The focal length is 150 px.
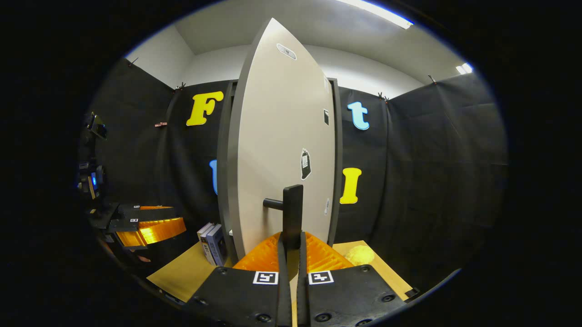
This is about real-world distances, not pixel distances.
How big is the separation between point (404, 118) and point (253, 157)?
3.811 ft

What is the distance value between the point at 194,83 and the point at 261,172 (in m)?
1.34

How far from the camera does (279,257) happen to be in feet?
0.29

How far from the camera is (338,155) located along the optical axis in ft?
1.23

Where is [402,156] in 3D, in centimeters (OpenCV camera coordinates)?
(76.5, -8.2, 79.0)

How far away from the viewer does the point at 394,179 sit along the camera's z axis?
2.717ft

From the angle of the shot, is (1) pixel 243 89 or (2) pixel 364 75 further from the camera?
(2) pixel 364 75

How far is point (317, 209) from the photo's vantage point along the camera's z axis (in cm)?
27.2

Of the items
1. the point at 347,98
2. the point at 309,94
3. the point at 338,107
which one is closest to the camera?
the point at 309,94

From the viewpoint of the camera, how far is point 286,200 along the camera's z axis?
119 millimetres

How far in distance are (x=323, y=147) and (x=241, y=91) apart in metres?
0.22

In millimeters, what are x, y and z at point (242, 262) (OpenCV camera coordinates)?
(-37, 79, 80)

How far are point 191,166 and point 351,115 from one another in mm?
1137

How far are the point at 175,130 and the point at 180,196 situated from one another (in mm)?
525

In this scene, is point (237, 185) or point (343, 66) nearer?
point (237, 185)

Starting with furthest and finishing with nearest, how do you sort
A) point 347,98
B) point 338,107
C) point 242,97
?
point 347,98 → point 338,107 → point 242,97

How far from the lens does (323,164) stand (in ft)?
0.98

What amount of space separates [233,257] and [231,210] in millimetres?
507

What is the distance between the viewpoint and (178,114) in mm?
763

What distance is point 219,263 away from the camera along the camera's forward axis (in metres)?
0.49

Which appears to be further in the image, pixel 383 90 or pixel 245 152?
pixel 383 90

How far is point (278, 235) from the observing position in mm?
129

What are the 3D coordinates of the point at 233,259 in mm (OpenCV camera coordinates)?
(-226, 406, 421)
